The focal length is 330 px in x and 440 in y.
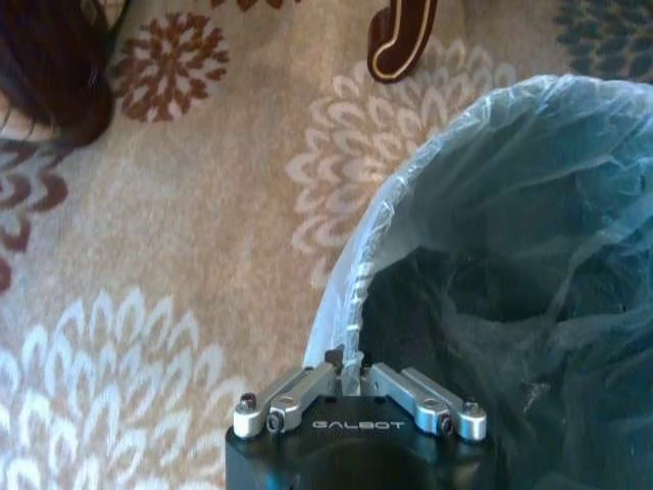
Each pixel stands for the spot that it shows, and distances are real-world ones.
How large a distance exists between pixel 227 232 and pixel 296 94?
0.23m

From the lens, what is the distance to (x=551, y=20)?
2.016 ft

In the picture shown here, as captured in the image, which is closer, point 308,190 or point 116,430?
point 116,430

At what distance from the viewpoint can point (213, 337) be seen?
450 millimetres

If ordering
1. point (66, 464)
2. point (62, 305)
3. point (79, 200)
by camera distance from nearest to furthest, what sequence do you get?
point (66, 464), point (62, 305), point (79, 200)

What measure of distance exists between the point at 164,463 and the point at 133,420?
6.2cm

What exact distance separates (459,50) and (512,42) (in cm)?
9.9

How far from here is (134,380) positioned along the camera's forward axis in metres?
0.43

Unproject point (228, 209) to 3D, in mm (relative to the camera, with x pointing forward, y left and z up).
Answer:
(517, 159, 45)

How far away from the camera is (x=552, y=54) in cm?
59.0

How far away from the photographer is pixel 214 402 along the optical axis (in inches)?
16.73

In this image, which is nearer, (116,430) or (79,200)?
(116,430)

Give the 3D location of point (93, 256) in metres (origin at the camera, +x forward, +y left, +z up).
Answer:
(0.494, 0.355, -0.009)

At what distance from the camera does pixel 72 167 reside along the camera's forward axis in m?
0.56

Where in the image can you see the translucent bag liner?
[491,204]

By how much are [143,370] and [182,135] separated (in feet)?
0.99

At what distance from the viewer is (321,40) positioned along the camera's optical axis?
2.083 ft

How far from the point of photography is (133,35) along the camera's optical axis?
0.67m
